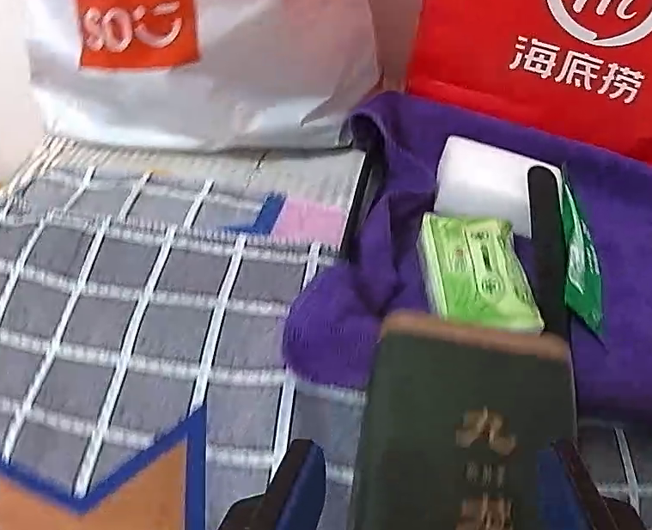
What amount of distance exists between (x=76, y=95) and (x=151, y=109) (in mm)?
63

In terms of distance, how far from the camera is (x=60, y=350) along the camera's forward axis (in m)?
0.243

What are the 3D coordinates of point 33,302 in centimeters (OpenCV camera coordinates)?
(-16.3, 1.6, 25.8)

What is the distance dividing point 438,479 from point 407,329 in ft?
0.197

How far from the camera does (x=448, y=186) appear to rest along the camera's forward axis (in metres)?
0.306

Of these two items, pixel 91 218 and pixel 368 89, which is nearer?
pixel 91 218

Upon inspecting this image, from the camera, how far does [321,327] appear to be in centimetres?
22.5

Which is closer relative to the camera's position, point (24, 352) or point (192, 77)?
point (24, 352)

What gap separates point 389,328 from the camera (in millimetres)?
196

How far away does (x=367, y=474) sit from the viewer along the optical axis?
0.157 m

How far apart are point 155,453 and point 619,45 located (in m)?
0.364

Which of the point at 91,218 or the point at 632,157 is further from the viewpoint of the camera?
the point at 632,157

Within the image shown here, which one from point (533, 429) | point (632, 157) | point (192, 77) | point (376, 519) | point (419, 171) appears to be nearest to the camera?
point (376, 519)

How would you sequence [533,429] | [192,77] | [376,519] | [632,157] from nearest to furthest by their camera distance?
[376,519], [533,429], [192,77], [632,157]

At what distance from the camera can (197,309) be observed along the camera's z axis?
0.265m

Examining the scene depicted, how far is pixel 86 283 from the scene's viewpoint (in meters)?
0.271

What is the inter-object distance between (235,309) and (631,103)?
0.302 meters

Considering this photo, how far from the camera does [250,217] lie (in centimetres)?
31.2

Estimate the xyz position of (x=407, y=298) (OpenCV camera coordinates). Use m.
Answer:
(0.043, 0.018, 0.276)

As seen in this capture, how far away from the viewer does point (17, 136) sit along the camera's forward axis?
0.564 m

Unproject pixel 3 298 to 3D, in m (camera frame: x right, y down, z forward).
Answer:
(-0.184, 0.013, 0.257)

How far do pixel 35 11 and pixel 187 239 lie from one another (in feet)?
0.626

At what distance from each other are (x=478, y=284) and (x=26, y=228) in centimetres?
26.7
